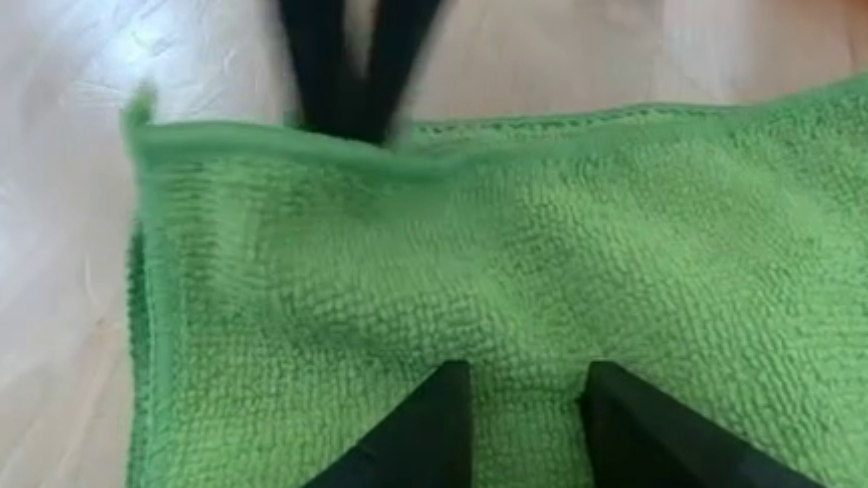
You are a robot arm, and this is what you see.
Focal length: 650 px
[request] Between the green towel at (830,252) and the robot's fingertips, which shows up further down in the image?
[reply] The robot's fingertips
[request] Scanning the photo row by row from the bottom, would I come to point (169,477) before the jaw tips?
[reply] Yes
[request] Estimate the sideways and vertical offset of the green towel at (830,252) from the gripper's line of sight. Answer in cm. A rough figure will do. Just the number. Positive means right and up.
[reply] 5, 2
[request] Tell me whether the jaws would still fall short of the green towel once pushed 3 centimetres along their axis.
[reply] No
